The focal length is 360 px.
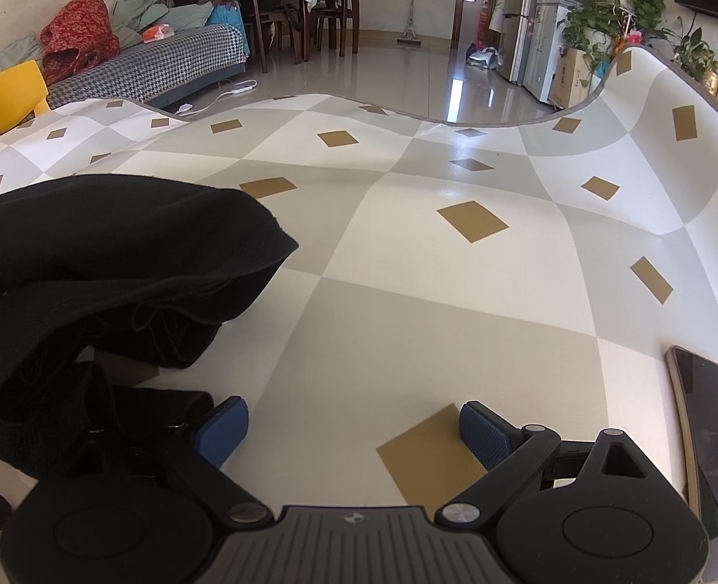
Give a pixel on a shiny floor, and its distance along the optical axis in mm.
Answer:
[447, 83], 2074 mm

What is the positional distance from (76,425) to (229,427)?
5.7 centimetres

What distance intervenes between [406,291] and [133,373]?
16.0 centimetres

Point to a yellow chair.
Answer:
(4, 98)

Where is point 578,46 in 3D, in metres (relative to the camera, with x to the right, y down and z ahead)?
(1.117, -1.286, 1.288)

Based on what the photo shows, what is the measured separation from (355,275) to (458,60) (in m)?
3.608

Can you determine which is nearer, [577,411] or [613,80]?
[577,411]

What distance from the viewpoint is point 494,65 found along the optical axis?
2.638 metres

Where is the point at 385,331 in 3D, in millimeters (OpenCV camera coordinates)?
(14, 20, 188)

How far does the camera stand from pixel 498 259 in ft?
0.761

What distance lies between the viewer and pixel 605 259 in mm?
243

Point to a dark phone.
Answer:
(706, 420)

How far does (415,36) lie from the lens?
11.578ft

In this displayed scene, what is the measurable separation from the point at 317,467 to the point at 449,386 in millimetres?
72

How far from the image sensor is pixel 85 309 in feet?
0.281

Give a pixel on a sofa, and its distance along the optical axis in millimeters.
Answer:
[154,74], 1116 millimeters

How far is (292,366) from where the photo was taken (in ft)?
0.565

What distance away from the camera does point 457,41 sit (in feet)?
11.391

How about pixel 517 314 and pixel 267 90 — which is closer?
pixel 517 314

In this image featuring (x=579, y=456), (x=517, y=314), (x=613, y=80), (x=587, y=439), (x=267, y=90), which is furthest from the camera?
(x=267, y=90)

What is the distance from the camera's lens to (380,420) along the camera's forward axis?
152 mm
